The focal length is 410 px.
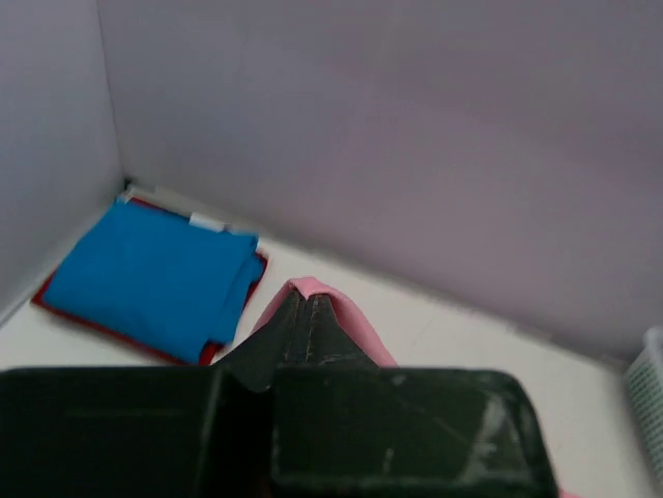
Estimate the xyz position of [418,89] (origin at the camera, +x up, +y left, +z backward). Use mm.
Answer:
(201, -116, -499)

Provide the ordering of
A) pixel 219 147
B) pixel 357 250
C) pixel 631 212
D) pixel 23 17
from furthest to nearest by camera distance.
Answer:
1. pixel 357 250
2. pixel 219 147
3. pixel 631 212
4. pixel 23 17

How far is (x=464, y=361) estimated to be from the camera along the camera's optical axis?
2.126 feet

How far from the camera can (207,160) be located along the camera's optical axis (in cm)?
66.5

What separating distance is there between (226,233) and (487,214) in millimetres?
387

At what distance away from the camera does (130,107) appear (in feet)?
2.069

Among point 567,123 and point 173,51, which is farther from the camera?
point 173,51

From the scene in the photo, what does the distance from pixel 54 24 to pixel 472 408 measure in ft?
2.044

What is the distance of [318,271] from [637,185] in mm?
461

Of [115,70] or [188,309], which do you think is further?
[115,70]

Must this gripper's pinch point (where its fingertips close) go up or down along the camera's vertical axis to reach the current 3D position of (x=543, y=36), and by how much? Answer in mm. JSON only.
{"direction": "up", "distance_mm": 245}

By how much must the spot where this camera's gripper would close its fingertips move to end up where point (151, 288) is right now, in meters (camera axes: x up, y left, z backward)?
(-0.029, 0.215, -0.370)

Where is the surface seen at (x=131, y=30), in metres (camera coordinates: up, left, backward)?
(0.299, 0.259, -0.542)

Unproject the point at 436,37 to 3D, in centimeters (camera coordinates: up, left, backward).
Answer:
(24.1, -12.7, -45.4)

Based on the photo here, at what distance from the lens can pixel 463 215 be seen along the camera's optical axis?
0.609 metres

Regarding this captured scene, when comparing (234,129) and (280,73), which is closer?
(280,73)

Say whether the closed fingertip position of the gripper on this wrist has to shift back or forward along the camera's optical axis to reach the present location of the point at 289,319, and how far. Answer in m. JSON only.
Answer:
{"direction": "back", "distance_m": 0.038}

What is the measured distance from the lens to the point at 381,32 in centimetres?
46.5

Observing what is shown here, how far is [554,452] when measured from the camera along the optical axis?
58.3cm

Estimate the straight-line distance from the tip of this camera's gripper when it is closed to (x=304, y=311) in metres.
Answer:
0.031

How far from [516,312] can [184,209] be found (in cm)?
62.1

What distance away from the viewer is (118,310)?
1.625 ft

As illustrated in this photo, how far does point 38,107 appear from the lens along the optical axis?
50.0cm

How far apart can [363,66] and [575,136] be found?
0.271m

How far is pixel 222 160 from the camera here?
0.657m

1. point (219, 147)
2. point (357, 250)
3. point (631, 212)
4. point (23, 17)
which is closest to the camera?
point (23, 17)

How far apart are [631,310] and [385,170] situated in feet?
1.521
